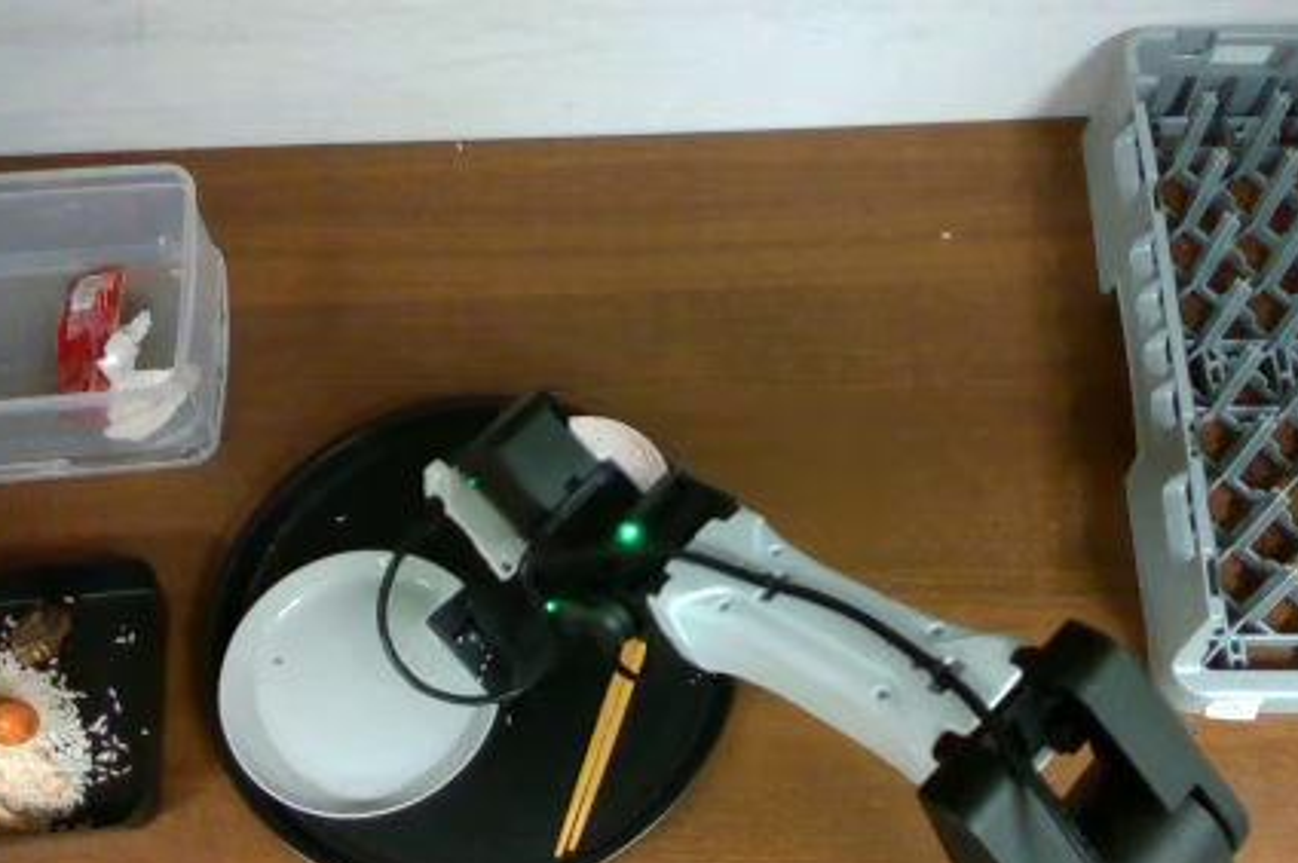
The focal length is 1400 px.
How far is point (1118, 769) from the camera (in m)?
0.53
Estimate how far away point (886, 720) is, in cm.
52.6
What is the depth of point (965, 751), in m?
0.49
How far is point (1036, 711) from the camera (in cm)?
51.8
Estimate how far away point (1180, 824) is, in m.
0.51
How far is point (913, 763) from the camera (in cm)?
52.8
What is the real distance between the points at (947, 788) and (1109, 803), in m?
0.08
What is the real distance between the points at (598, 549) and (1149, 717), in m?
0.26
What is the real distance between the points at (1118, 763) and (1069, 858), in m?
0.06
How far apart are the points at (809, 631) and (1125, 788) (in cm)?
13.4
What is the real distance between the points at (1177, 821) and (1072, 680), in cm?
7.2
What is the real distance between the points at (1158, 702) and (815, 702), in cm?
14.1
